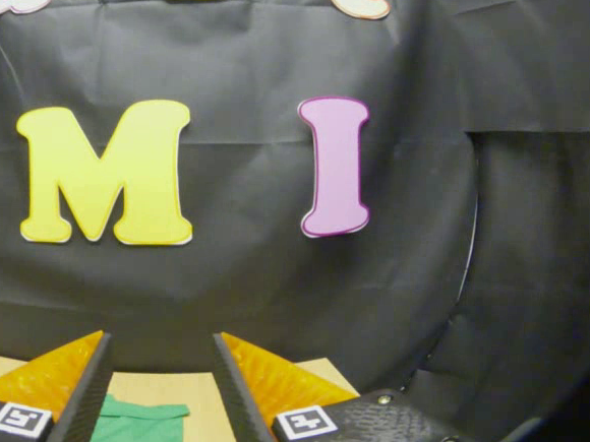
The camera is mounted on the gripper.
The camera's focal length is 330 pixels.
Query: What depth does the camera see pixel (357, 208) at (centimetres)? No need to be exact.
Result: ~70 centimetres
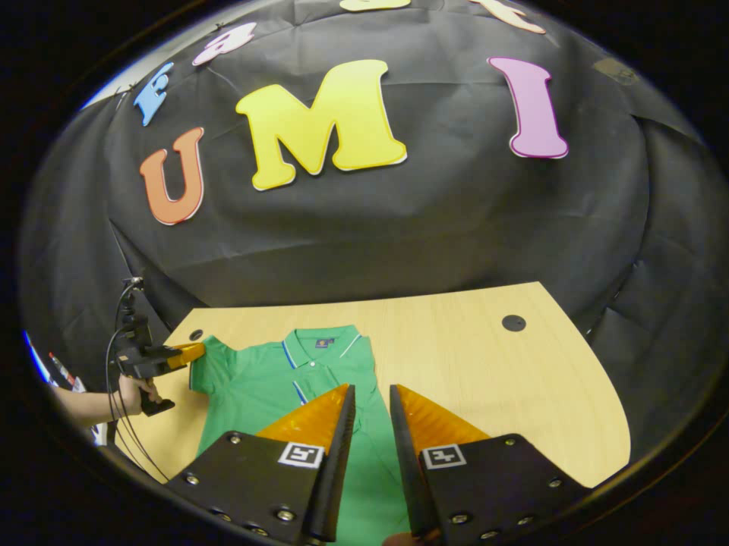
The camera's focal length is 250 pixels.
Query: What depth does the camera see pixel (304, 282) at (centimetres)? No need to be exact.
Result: ~63 centimetres
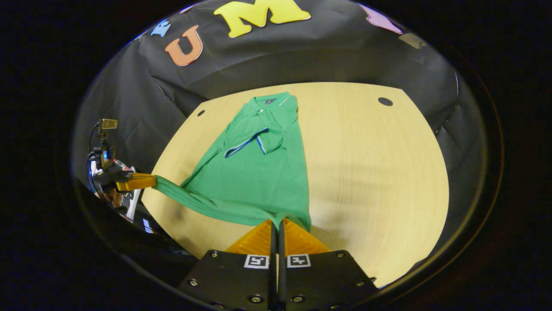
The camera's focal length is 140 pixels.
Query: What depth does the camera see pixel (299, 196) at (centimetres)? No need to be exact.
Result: ~26 centimetres
